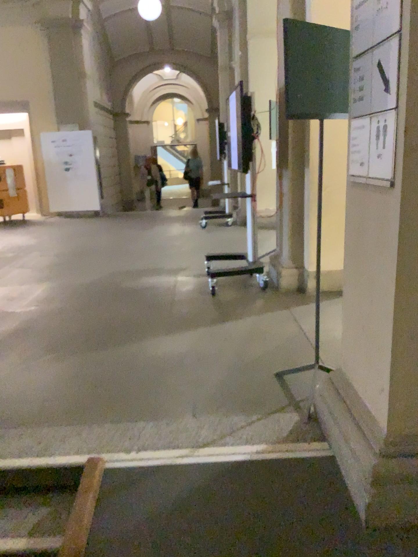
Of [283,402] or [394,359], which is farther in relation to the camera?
[283,402]

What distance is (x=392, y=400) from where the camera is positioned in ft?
5.19

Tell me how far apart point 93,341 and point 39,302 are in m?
1.21

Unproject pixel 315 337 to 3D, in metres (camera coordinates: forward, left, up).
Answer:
(2.55, -0.59, -0.35)

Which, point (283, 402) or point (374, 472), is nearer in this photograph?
point (374, 472)

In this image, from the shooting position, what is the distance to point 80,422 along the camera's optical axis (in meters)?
2.35

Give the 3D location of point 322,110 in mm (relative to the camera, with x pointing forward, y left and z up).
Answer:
(2117, -516, 730)

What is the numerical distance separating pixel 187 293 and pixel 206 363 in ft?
4.87

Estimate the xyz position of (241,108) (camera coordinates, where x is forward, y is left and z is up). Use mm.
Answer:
(3926, -282, 1372)

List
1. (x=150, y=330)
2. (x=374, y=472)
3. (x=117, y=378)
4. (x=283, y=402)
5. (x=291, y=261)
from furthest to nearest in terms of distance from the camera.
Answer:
(x=291, y=261)
(x=150, y=330)
(x=117, y=378)
(x=283, y=402)
(x=374, y=472)

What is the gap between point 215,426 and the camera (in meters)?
2.26

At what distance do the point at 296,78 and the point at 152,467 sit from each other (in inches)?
70.9

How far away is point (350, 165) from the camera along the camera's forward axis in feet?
6.24

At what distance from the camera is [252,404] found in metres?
2.44

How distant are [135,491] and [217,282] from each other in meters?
2.91

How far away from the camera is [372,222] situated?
1.67 meters

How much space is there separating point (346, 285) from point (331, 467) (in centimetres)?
78

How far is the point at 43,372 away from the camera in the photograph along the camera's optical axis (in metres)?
2.95

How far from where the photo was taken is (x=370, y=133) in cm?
165

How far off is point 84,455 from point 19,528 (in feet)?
1.21

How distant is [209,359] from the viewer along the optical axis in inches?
119

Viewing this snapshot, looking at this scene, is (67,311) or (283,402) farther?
(67,311)

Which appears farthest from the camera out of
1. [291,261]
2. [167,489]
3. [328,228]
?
[291,261]
